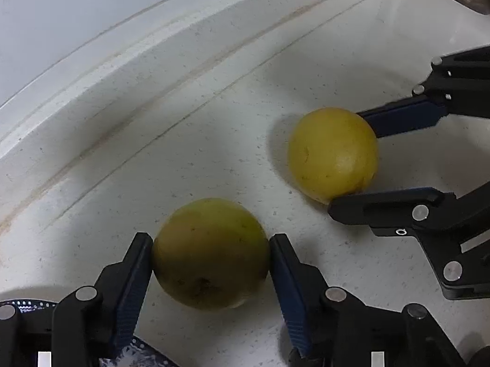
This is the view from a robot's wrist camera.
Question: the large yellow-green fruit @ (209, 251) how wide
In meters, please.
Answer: Approx. 0.044 metres.

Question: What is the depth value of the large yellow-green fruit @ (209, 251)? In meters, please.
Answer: Approx. 0.097 metres.

